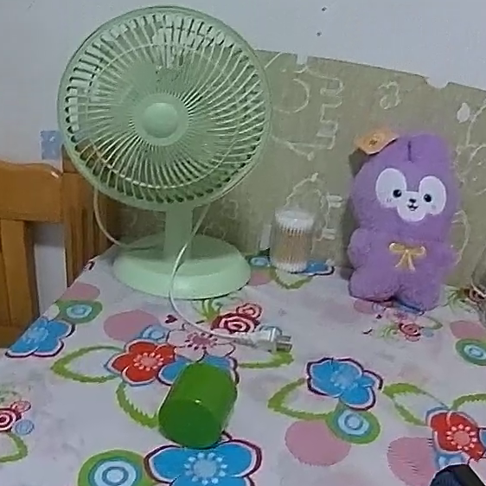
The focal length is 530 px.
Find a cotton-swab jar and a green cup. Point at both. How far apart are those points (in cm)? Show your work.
Cotton-swab jar: at (291, 239), depth: about 70.4 cm
Green cup: at (195, 402), depth: about 38.5 cm
Offset in the image plane: about 20.4 cm
Depth offset = 70.4 - 38.5 = 31.9 cm
Distance = sqrt(offset in the image plane^2 + depth offset^2) = sqrt(20.4^2 + 31.9^2) = 37.9 cm
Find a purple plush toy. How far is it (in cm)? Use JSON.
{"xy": [399, 224], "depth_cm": 61.2}
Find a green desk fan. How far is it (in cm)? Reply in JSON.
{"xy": [168, 147], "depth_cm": 50.8}
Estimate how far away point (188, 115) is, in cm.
49.2
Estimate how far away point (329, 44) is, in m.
0.62
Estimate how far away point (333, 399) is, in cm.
47.0
